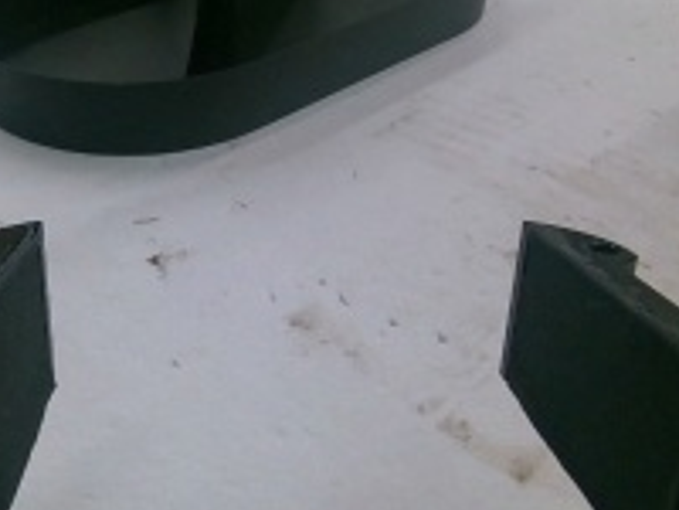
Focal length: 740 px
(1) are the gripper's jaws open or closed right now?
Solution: open
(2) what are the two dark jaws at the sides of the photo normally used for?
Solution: they're used for gripping and picking things up.
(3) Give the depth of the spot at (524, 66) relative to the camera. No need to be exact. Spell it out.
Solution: thirty-six centimetres
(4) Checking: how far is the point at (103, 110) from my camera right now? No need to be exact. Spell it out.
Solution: twenty-six centimetres
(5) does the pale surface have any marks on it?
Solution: yes, it has some brownish smudges and small dark specks.
